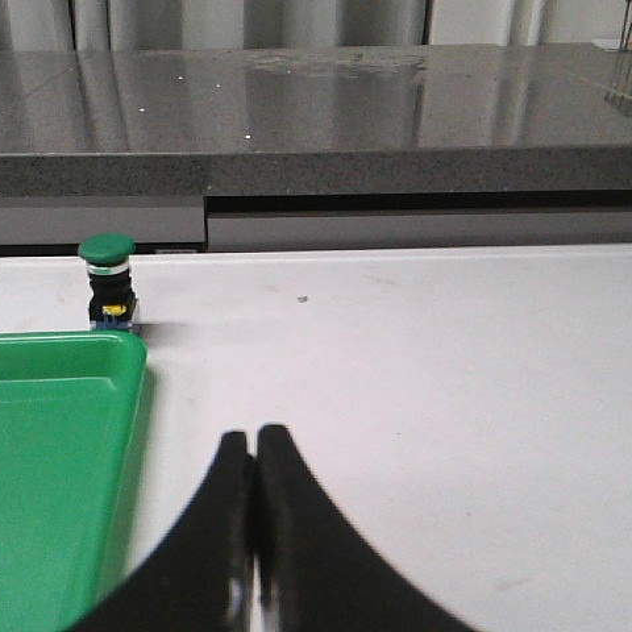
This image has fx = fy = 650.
Operator: Would the gripper's fingertips stop short of the green cap at 109,249 on a forward move of 20 cm?
1: No 2: Yes
Robot: 2
Operator: On which side of the green cap at 109,249 does the gripper appear in the picture, right or left?
1: right 2: left
Robot: 1
